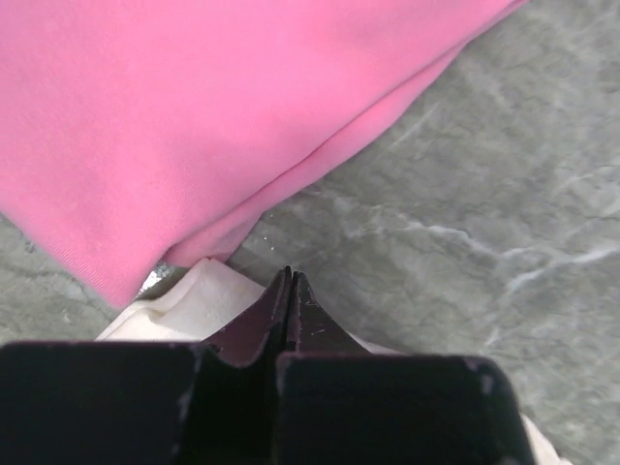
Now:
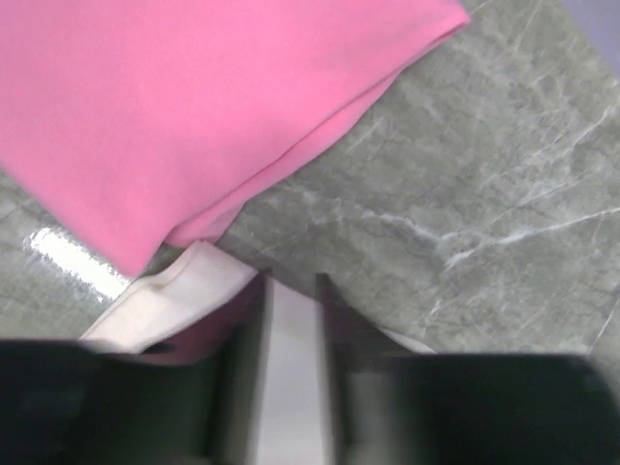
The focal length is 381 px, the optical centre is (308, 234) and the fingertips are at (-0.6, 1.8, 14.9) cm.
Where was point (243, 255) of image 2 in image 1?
[259, 274]
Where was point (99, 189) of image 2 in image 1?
[77, 198]
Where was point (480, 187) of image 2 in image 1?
[554, 193]
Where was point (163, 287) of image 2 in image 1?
[163, 314]
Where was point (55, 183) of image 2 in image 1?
[23, 191]
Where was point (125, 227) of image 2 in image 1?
[109, 246]
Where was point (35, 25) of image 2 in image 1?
out of view
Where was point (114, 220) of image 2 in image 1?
[96, 238]
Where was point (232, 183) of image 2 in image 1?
[245, 190]
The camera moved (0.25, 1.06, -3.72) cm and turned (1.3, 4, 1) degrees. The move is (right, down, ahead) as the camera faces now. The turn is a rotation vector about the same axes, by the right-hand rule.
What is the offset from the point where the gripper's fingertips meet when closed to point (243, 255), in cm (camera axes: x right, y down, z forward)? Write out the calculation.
Same point in image 1: (259, 274)
Lens distortion: small
Without the rotation = (259, 274) rotated by (-1.3, -4, -1) degrees = (232, 284)
Disparity in y = 284 - 255 = 29 px
Pixels from centre = 284 - 234 = 50 px
Depth = (focal length * move down - pixels from centre * move ahead) / disparity = (381 * 1.06 - 50 * (-3.72)) / 29 = (403.86 - (-186)) / 29 = 589.86 / 29 = 20.3 cm
Right of the camera = (x - centre x) * depth / focal length = (243 - 308) * 20.3 / 381 = -3.5 cm
Down from the camera = (y - centre y) * depth / focal length = (255 - 234) * 20.3 / 381 = 1.1 cm
From the fingertips = (right, down, depth) - fingertips = (-3.5, 1.1, 20.3) - (-0.6, 1.8, 14.9) = (-2.9, -0.7, 5.4) cm
Between the fingers? no
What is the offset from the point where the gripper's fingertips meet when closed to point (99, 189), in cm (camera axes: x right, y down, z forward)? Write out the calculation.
Same point in image 1: (77, 198)
Lens distortion: small
Without the rotation = (77, 198) rotated by (-1.3, -4, -1) degrees = (39, 210)
Disparity in x = 39 - 99 = -60 px
Pixels from centre = 39 - 308 = -269 px
Depth = (focal length * move right - pixels from centre * move ahead) / disparity = (381 * 0.25 - (-269) * (-3.72)) / (-60) = (95.25 - 1000.68) / (-60) = -905.43 / (-60) = 15.1 cm
Right of the camera = (x - centre x) * depth / focal length = (99 - 308) * 15.1 / 381 = -8.3 cm
Down from the camera = (y - centre y) * depth / focal length = (189 - 234) * 15.1 / 381 = -1.8 cm
From the fingertips = (right, down, depth) - fingertips = (-8.3, -1.8, 15.1) - (-0.6, 1.8, 14.9) = (-7.7, -3.6, 0.2) cm
Between the fingers? no
